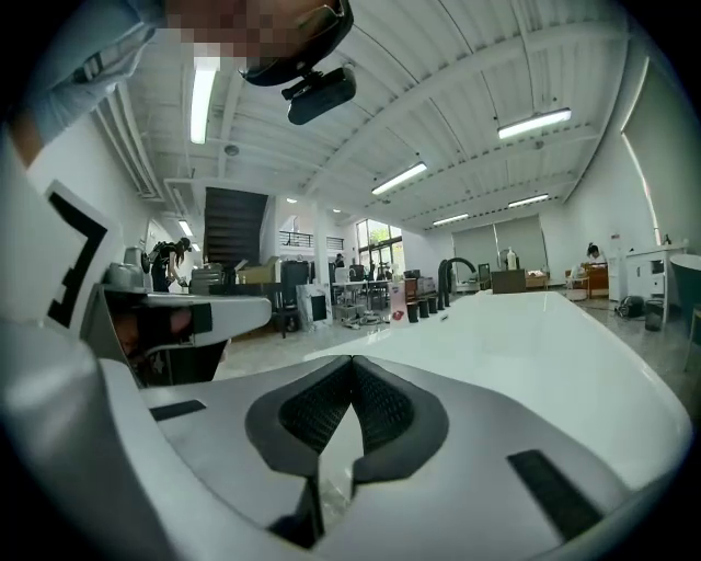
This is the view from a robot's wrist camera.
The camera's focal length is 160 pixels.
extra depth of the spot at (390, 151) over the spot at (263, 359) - 0.87 m.
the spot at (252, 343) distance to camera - 2.05 m.
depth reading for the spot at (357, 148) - 2.13 m.
